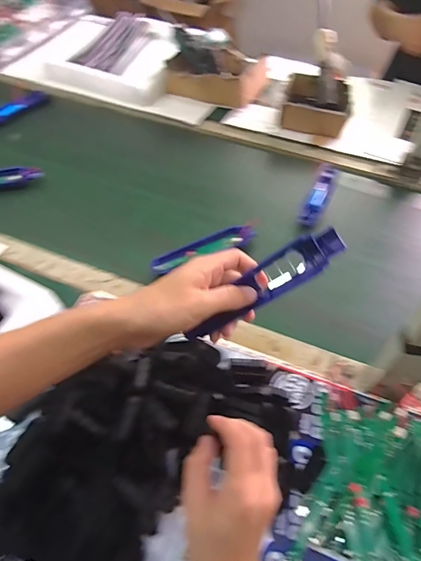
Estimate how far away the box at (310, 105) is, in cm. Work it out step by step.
Edges: (282, 103), (349, 114)
True size ≈ 15.2 cm
Size in the image = √((349 - 282)² + (114 - 103)²) = 68 px
Focal length ≈ 370 px
Distance = focal length × true size / size in the image = 370 × 15.2 / 68 = 82.7 cm
